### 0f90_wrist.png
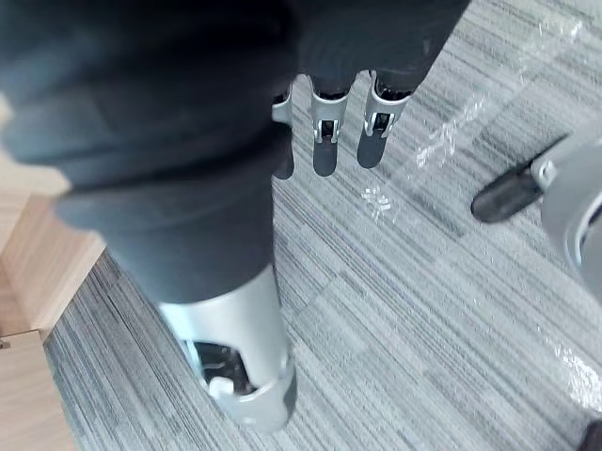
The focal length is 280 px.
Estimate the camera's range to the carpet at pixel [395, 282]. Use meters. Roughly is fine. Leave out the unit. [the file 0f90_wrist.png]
0.54
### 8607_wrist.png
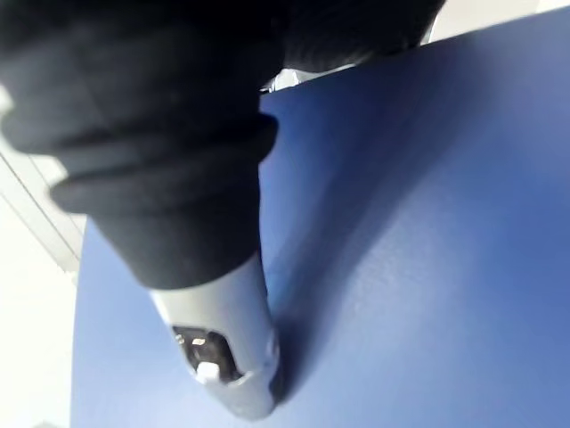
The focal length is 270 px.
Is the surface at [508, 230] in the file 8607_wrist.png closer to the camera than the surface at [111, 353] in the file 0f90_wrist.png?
Yep.
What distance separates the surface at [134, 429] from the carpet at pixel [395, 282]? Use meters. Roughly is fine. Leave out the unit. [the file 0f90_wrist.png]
0.85
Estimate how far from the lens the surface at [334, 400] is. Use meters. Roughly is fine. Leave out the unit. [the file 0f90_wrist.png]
0.57
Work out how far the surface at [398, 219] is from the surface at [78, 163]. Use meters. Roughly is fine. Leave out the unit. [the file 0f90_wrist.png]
0.55
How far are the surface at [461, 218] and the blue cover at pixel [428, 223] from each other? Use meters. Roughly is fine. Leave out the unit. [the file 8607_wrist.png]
0.01
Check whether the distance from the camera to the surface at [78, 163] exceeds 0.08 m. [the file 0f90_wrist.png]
Nope.
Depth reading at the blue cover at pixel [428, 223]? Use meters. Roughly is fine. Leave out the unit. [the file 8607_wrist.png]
0.09
